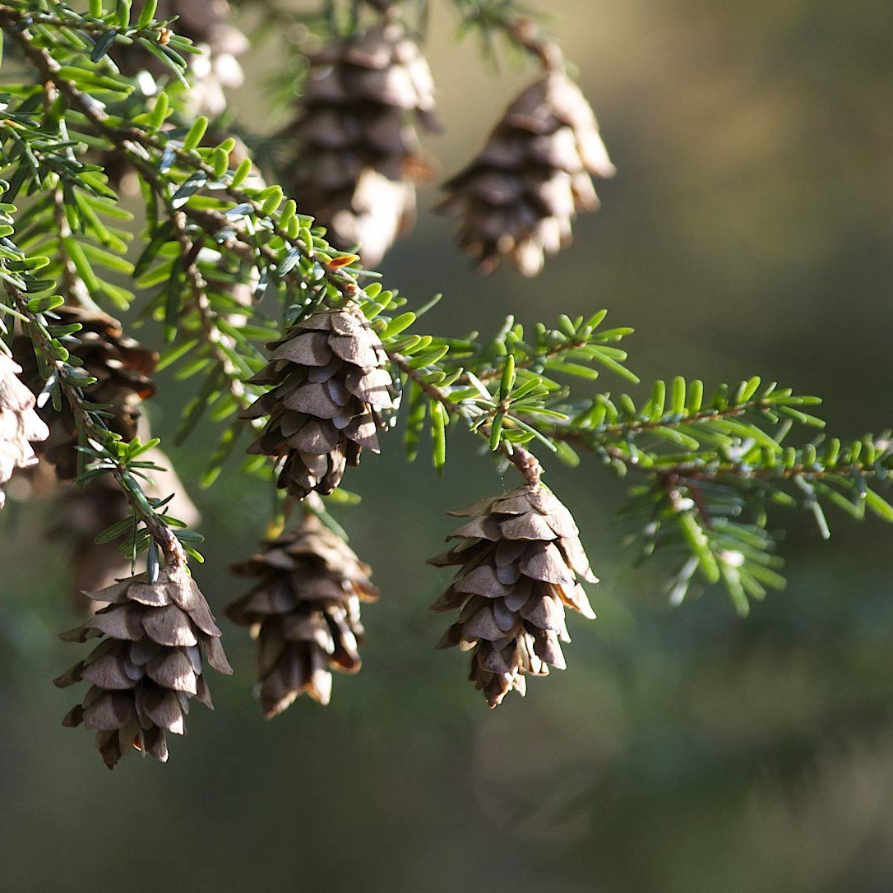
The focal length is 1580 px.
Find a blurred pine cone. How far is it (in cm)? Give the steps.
Position in the image: (363, 139)
Endpoints: (363, 261), (378, 26)
Apparent size = sqrt((378 - 363)^2 + (261 - 26)^2) = 235 px
Physical size: about 2.3 cm
Depth = focal length * physical size / apparent size = 1580 * 2.3 / 235 = 15.5 cm
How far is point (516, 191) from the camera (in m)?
0.153
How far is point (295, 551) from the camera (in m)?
0.130
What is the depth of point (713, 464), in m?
0.136
